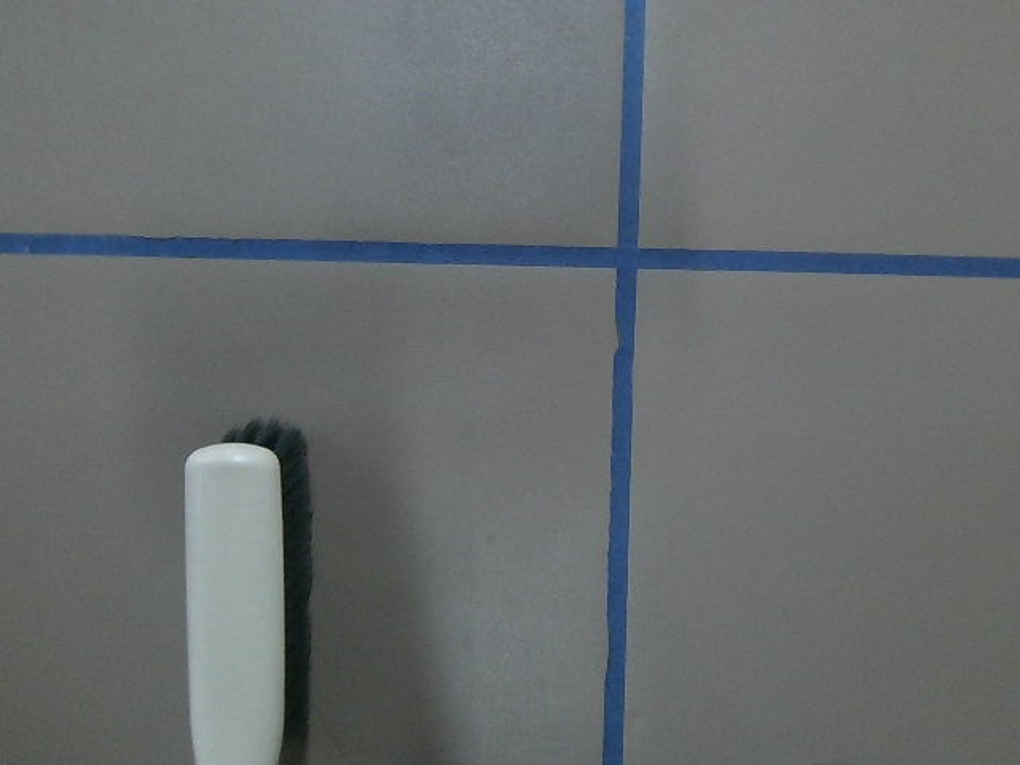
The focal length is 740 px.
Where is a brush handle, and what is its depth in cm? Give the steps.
Location: (231, 478)
Opposite edges: (186, 605), (282, 603)
Span in the image = √((282 − 186)² + (605 − 603)²) = 96 px
Actual span ≈ 3.8 cm
Distance from the camera = focal length × actual span / span in the image = 740 × 3.8 / 96 = 29.3 cm
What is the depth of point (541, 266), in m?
0.357
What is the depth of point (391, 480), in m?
0.359
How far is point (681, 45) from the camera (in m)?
0.355
